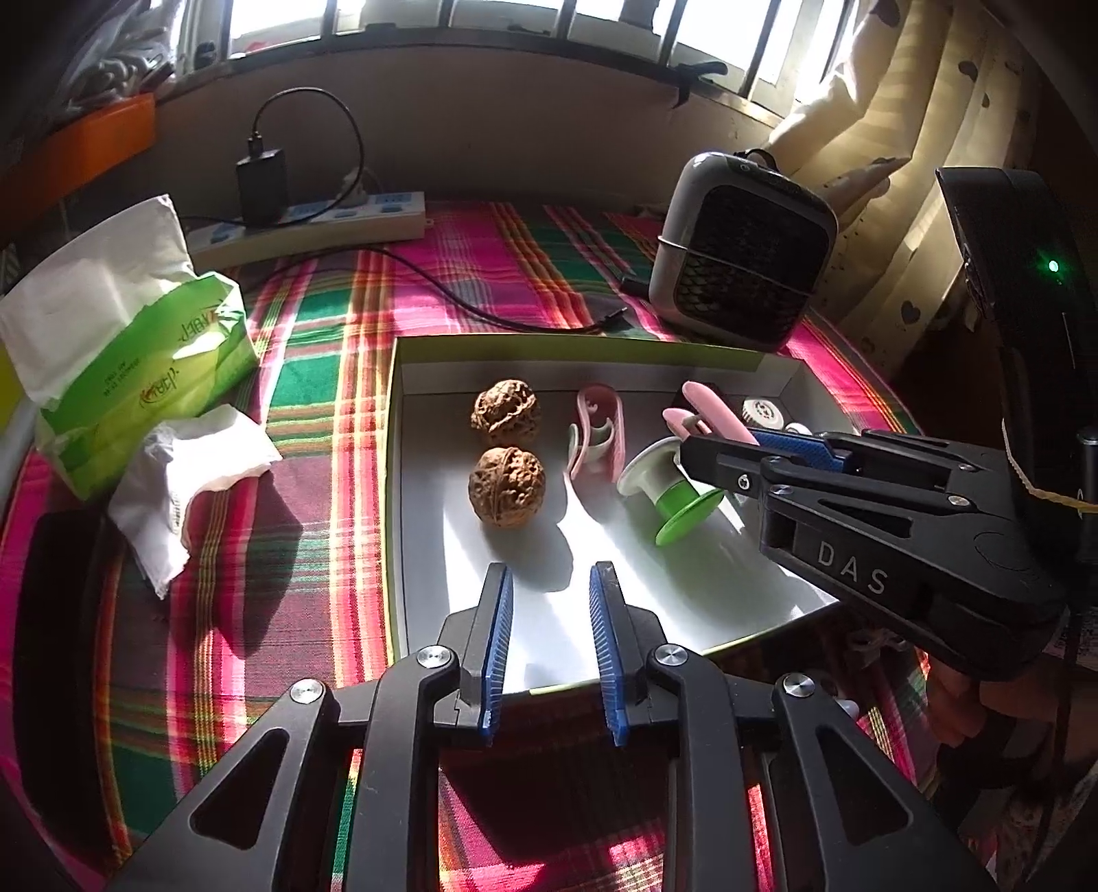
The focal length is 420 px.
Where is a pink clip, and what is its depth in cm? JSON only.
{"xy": [600, 435], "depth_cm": 18.4}
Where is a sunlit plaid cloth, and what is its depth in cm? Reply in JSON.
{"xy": [276, 599], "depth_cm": 12.5}
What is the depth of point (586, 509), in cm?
17.3
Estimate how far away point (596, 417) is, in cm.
18.7
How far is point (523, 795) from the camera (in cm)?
10.3
